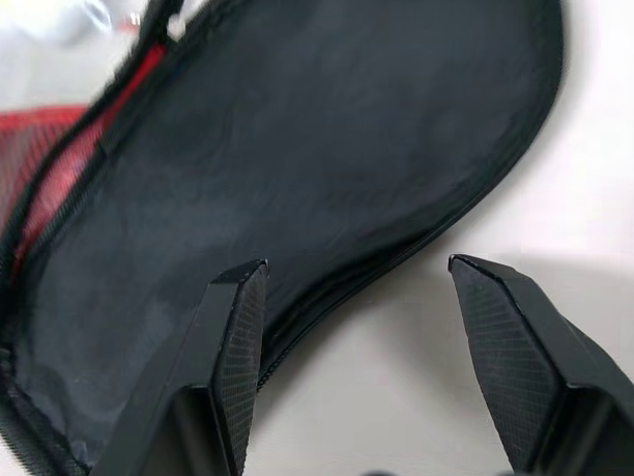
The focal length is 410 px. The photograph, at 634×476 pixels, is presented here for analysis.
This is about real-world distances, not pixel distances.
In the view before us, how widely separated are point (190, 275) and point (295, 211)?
49 millimetres

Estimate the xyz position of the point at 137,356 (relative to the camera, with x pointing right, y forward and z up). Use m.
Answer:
(-0.068, 0.154, -0.045)

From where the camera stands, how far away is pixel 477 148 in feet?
0.462

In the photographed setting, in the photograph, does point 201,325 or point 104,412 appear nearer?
point 201,325

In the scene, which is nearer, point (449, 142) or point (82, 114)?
point (449, 142)

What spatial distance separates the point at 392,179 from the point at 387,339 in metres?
0.054

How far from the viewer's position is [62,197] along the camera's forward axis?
191 millimetres

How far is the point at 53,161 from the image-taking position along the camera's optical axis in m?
0.201

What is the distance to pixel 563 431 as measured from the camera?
0.063m

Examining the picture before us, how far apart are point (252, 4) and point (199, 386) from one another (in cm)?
19.1

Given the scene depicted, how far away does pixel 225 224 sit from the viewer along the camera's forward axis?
0.160m

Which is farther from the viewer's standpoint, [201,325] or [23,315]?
[23,315]

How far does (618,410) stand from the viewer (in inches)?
2.25

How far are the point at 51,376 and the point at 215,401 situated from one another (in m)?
0.135

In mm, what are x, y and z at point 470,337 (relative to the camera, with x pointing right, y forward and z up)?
(36, 94, -23)

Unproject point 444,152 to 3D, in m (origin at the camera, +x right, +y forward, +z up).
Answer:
(0.045, 0.144, 0.030)

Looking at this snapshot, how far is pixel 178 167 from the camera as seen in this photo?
17.7cm

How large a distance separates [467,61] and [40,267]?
0.201m

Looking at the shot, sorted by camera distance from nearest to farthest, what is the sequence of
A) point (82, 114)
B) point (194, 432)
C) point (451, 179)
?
1. point (194, 432)
2. point (451, 179)
3. point (82, 114)

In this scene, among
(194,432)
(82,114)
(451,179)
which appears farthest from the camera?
(82,114)

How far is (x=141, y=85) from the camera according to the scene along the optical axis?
0.626ft

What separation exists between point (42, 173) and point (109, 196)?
0.048 metres

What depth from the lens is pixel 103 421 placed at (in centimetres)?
14.7
